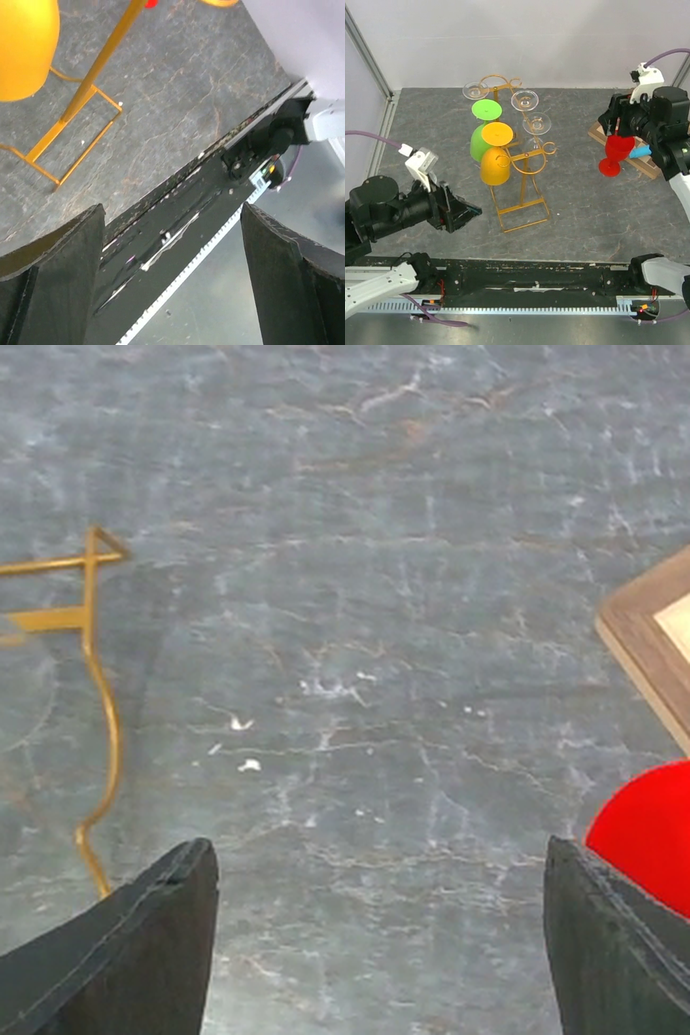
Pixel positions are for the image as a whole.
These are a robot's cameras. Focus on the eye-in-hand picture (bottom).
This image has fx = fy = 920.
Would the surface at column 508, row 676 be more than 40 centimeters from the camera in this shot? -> Yes
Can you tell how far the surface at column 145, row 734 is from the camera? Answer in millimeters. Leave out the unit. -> 509
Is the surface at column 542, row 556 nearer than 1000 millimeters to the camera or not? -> Yes
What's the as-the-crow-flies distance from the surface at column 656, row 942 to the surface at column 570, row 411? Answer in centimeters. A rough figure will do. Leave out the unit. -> 47
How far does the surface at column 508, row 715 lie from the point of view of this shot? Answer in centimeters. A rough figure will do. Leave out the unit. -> 47
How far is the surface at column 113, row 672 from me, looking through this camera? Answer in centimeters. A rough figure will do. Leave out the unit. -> 53
